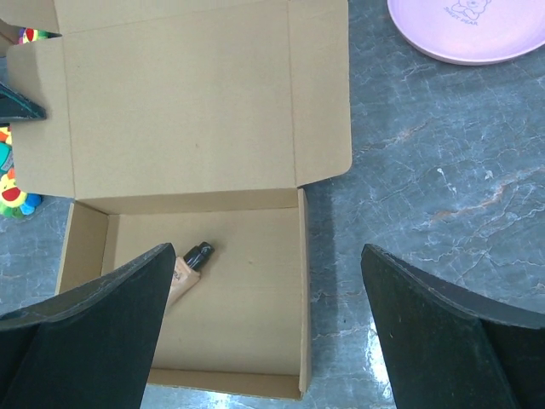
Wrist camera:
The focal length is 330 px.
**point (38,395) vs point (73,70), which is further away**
point (73,70)

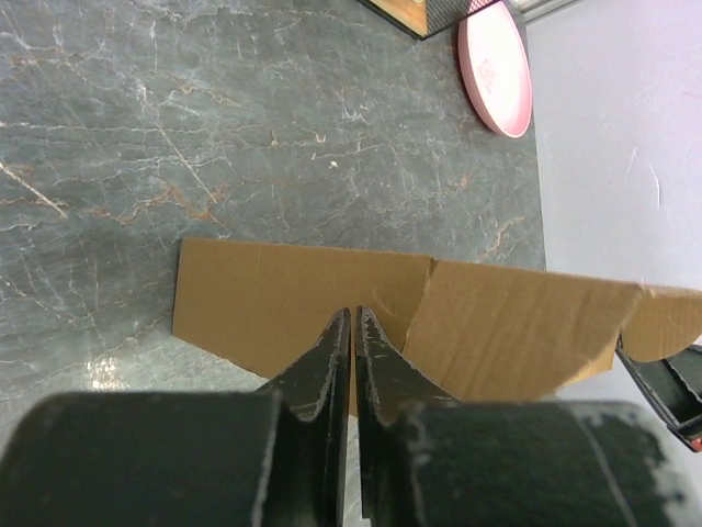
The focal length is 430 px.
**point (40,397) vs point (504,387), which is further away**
point (40,397)

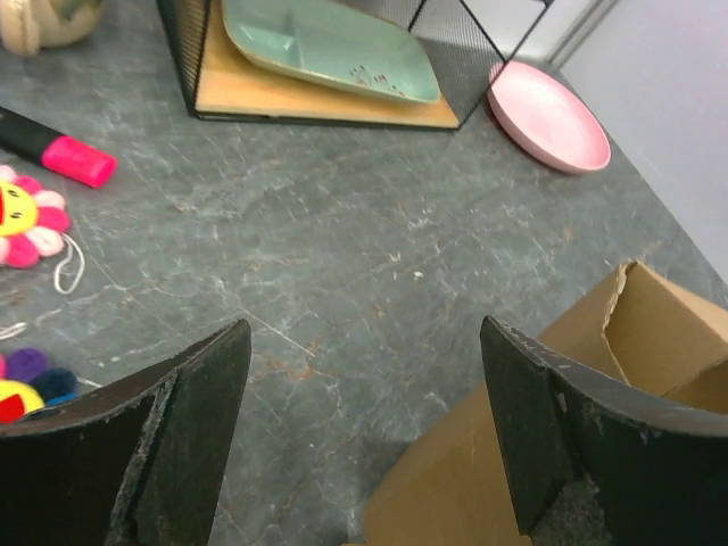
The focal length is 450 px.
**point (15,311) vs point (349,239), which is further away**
point (349,239)

